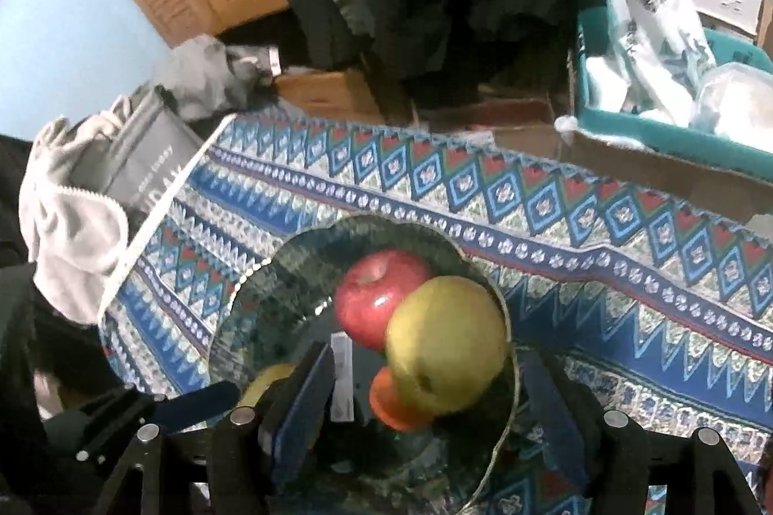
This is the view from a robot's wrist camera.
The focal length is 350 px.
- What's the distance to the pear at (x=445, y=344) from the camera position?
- Approximately 15.1 cm
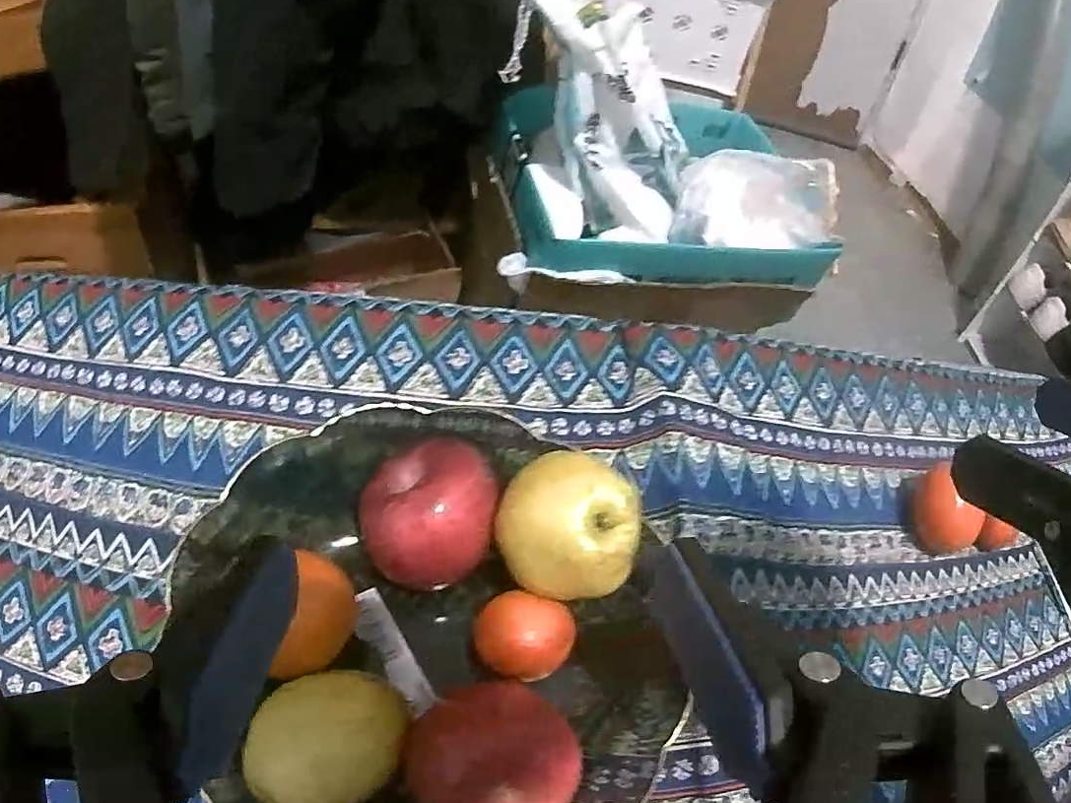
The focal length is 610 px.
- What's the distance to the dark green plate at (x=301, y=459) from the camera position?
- Approximately 31.3 cm
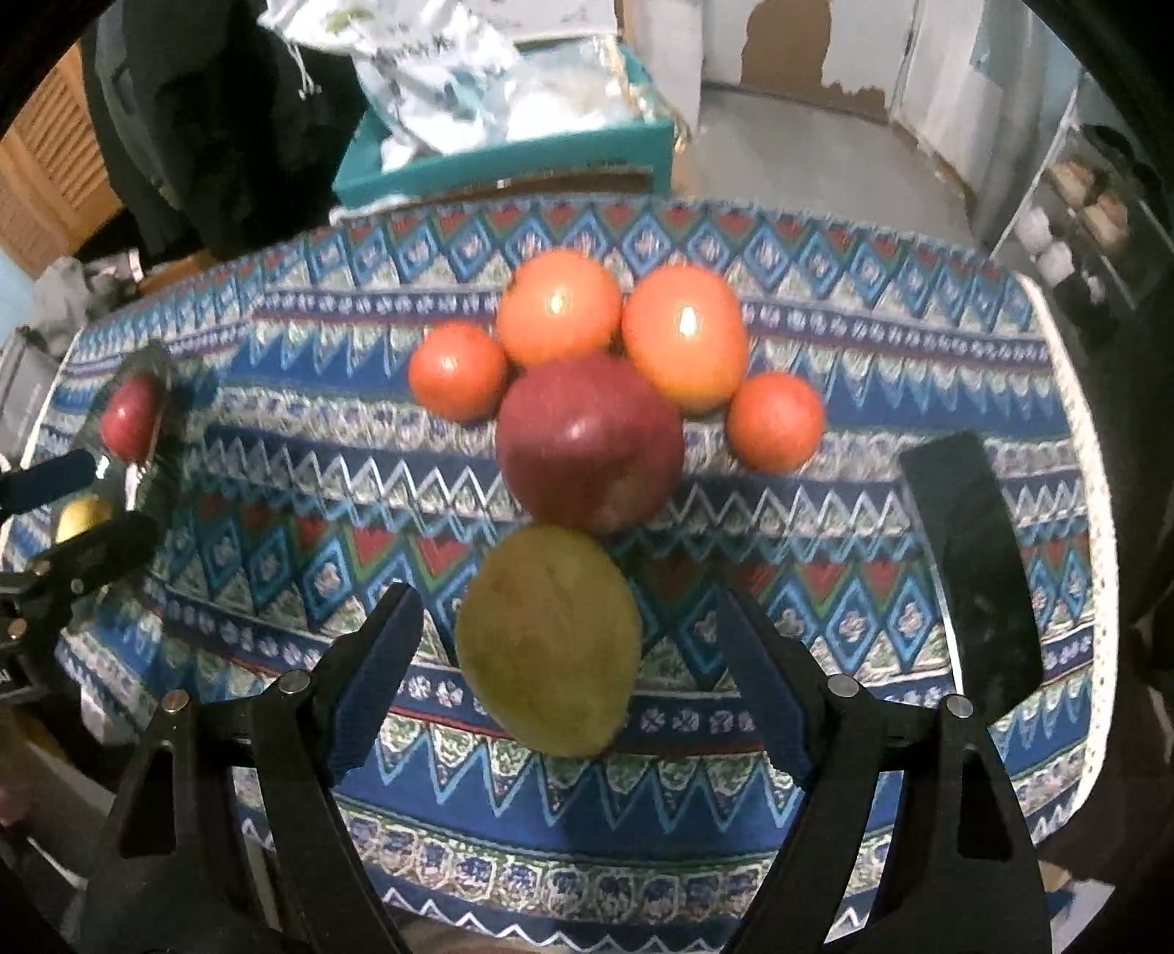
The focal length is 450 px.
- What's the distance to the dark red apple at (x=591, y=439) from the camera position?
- Approximately 14.9 cm
